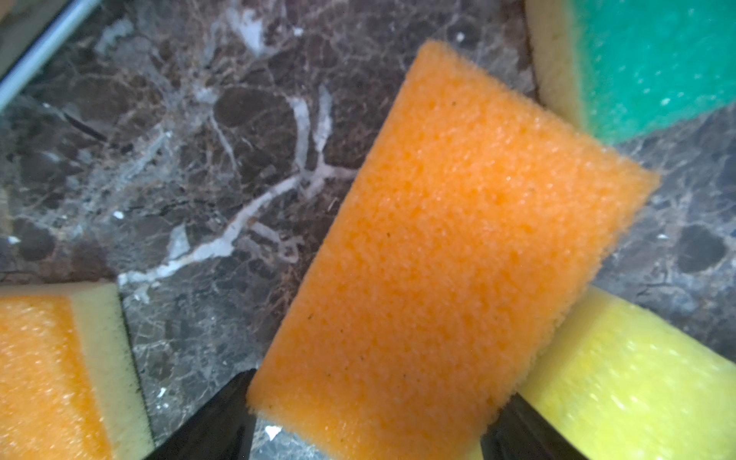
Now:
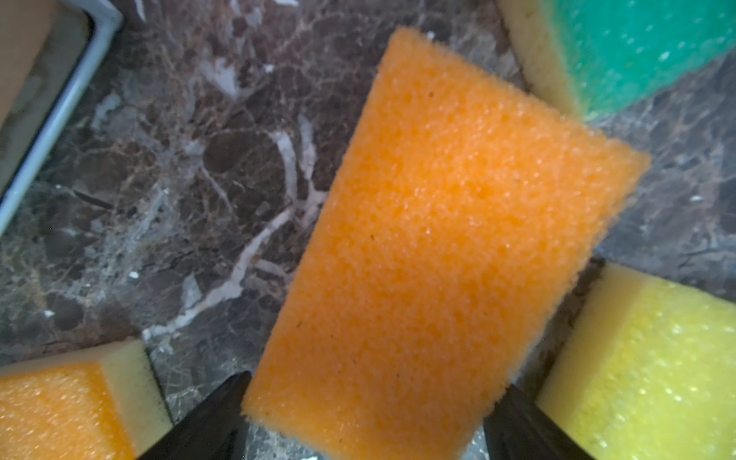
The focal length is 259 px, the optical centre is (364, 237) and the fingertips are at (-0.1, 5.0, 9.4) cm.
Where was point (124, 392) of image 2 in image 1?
[91, 333]
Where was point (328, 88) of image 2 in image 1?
[354, 65]
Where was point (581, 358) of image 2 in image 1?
[545, 363]
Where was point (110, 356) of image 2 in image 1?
[81, 294]
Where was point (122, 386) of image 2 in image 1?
[90, 327]
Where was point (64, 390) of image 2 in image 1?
[26, 320]
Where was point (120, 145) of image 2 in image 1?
[125, 76]
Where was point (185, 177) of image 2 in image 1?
[192, 124]
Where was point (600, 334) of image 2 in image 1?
[565, 343]
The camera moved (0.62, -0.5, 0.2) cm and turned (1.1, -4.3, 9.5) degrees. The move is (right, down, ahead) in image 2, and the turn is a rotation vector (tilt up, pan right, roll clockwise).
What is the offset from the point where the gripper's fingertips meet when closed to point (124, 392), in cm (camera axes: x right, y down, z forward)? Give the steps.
Match in image 1: (91, 333)
Lens distortion: small
With the camera's turn undone = (91, 333) rotated by (-1.1, 4.3, -9.5) degrees = (145, 372)
Parallax in x = 145 - 124 = 21 px
Pixels from centre = 145 - 364 = -219 px
Depth = (focal length * move right - pixels from centre * move ahead) / parallax = (259 * 0.62 - (-219) * 0.2) / 21 = (160.58 - (-43.8)) / 21 = 204.38 / 21 = 9.7 cm
Right of the camera ≈ -9.0 cm
Down from the camera ≈ 5.5 cm
Offset = (right, down, depth) - fingertips = (-9.0, 5.5, 9.7) - (-0.1, 5.0, 9.4) = (-8.9, 0.5, 0.3) cm
Would closing now pinch that exact spot? no
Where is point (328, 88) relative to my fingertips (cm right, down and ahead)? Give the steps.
Match in image 1: (354, 65)
Lens distortion: small, but non-square pixels can throw off triangulation
Depth by eye ≈ 8.5 cm
Right of the camera ≈ -1.2 cm
Down from the camera ≈ -4.6 cm
Offset = (right, down, depth) - fingertips = (-1.2, -4.6, 8.5) - (-0.1, 5.0, 9.4) = (-1.1, -9.6, -0.9) cm
Would closing now pinch that exact spot? no
